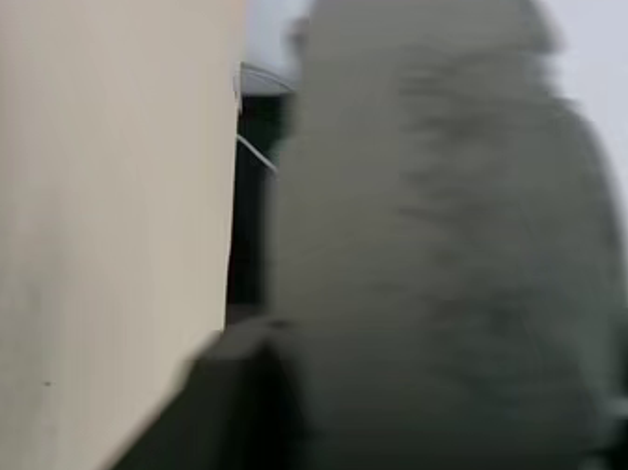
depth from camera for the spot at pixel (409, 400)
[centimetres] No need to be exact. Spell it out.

Seven centimetres.

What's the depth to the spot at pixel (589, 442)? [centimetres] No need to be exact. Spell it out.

Seven centimetres.

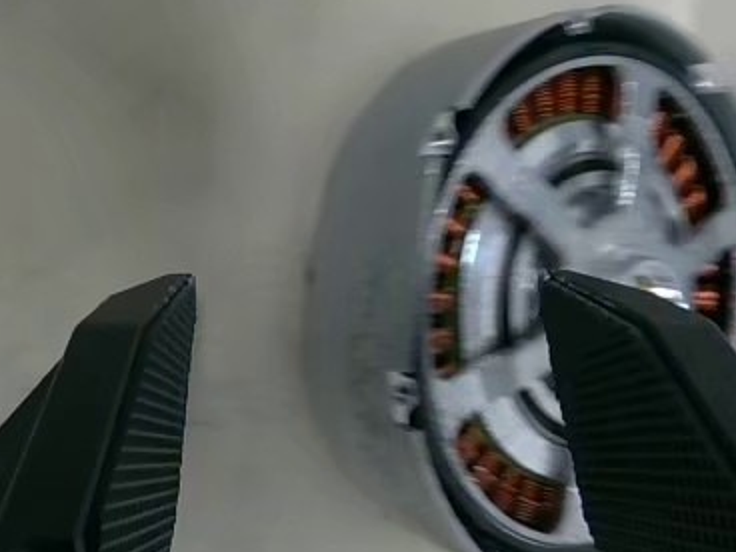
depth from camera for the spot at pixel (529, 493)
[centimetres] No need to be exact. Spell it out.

Thirteen centimetres.

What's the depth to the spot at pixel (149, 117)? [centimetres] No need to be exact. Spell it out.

Eleven centimetres.

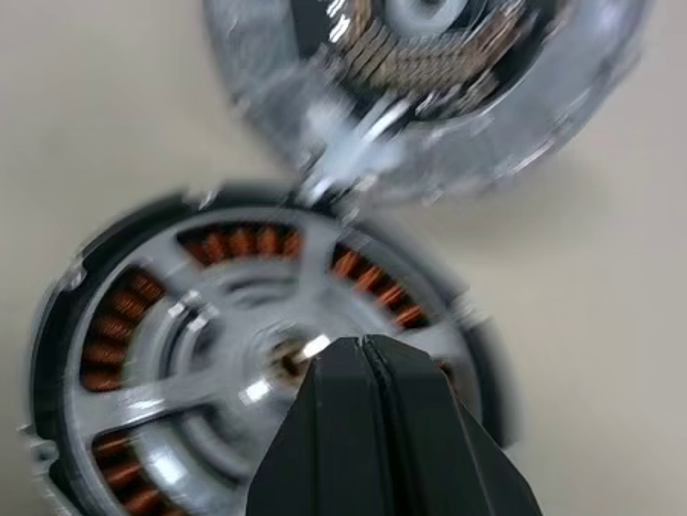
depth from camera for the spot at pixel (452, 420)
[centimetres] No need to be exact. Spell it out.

Seven centimetres.

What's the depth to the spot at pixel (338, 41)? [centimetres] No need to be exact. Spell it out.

Thirteen centimetres.

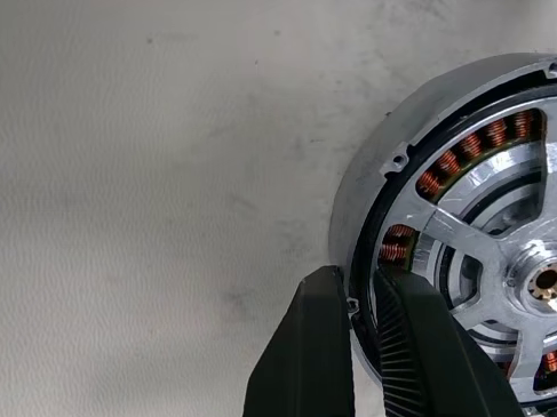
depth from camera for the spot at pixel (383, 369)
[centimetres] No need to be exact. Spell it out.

Eight centimetres.

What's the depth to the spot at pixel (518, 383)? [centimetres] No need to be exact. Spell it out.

Eleven centimetres.

